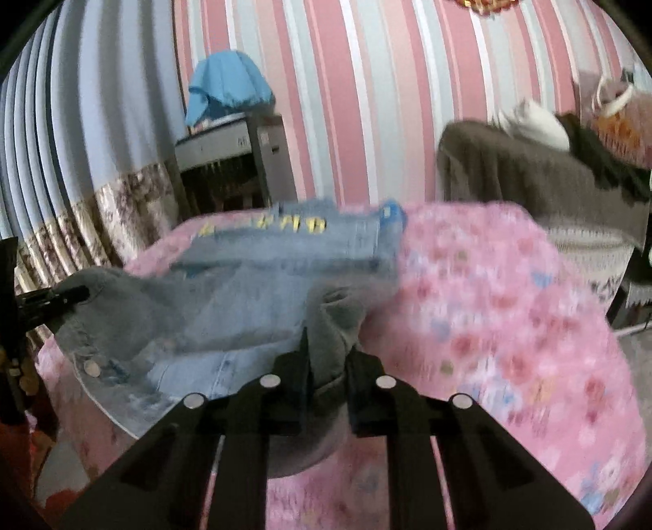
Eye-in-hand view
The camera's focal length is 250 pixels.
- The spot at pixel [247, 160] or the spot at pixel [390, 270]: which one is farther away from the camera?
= spot at pixel [247, 160]
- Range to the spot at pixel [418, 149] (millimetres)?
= 885
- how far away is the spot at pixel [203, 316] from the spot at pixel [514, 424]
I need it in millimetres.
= 358
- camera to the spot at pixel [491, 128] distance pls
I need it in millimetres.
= 622
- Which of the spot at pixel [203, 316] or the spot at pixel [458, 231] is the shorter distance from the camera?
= spot at pixel [203, 316]
